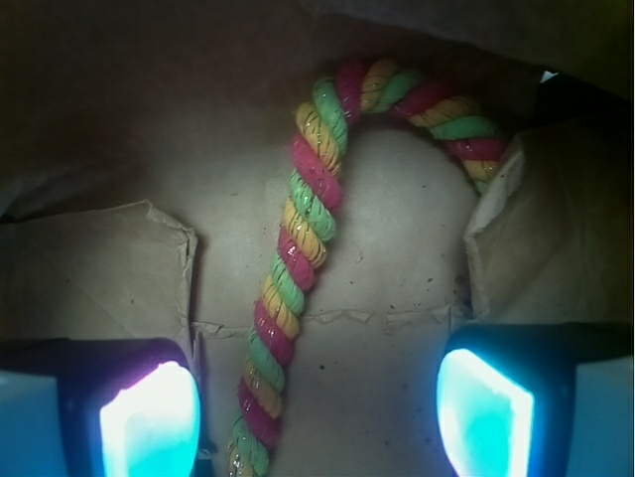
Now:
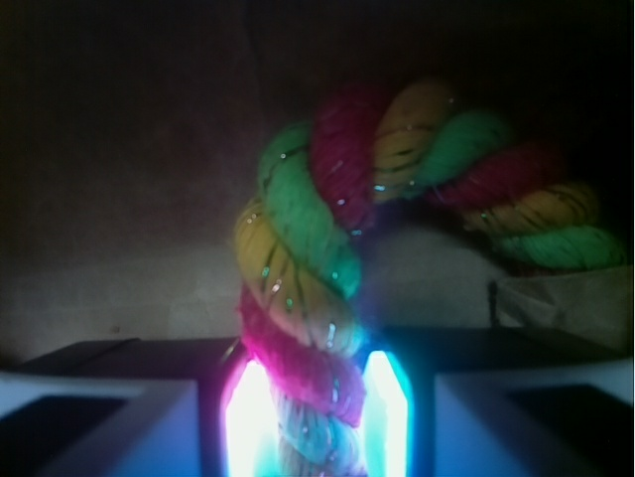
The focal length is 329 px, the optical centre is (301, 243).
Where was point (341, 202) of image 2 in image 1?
[348, 112]
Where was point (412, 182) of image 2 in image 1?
[380, 100]
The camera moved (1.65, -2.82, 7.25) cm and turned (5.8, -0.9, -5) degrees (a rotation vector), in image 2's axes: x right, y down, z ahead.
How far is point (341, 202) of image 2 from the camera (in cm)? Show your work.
Same point in image 1: (348, 112)
Lens distortion: small
Without the rotation = (348, 112) rotated by (-5.8, 0.9, 5) degrees = (361, 153)
Parallax in y = 153 - 202 = -49 px
Pixels from centre = 153 - 243 = -90 px
Depth = (focal length · move down - pixels from centre · move ahead) / parallax = (329 · (-2.82) - (-90) · 7.25) / (-49) = (-927.78 - (-652.5)) / (-49) = -275.28 / (-49) = 5.6 cm
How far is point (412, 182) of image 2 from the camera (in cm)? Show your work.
Same point in image 1: (380, 100)
Lens distortion: small
Without the rotation = (380, 100) rotated by (-5.8, 0.9, 5) degrees = (393, 145)
Parallax in y = 145 - 182 = -37 px
Pixels from centre = 145 - 243 = -98 px
Depth = (focal length · move down - pixels from centre · move ahead) / parallax = (329 · (-2.82) - (-98) · 7.25) / (-37) = (-927.78 - (-710.5)) / (-37) = -217.28 / (-37) = 5.9 cm
